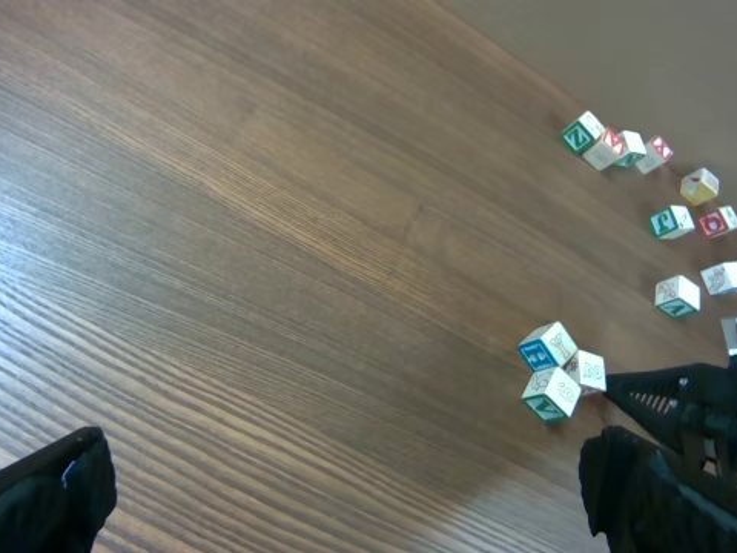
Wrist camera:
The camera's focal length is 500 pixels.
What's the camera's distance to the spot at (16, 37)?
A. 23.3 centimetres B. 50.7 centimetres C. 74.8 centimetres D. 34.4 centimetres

D

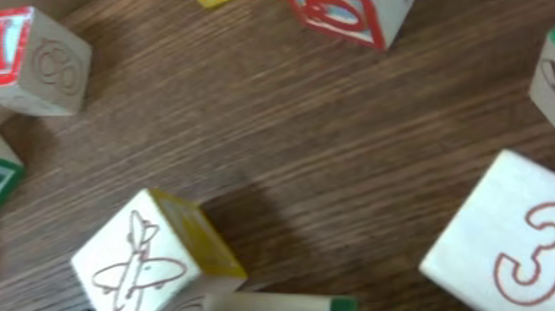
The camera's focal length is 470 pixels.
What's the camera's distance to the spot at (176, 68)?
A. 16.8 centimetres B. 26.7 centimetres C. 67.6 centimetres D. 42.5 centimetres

A

